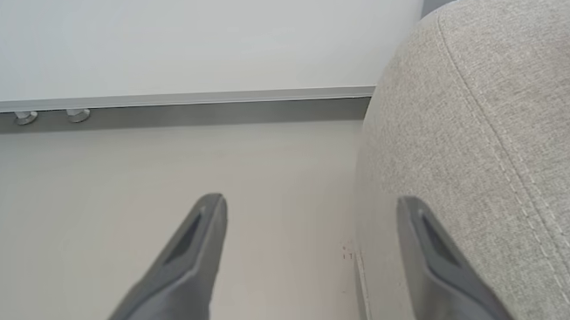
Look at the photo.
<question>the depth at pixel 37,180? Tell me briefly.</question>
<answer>Close to 696 mm.</answer>
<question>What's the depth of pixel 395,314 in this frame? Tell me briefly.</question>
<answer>The camera is 254 mm from pixel 395,314.</answer>
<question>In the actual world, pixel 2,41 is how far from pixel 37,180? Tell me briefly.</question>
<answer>The distance is about 213 mm.</answer>
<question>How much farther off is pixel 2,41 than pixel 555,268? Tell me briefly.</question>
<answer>486 mm, approximately.</answer>
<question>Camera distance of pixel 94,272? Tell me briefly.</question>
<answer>It's 559 mm away.</answer>
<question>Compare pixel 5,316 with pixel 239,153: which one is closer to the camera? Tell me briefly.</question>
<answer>Pixel 5,316 is closer to the camera.</answer>
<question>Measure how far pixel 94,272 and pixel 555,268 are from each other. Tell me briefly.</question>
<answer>Approximately 549 mm.</answer>
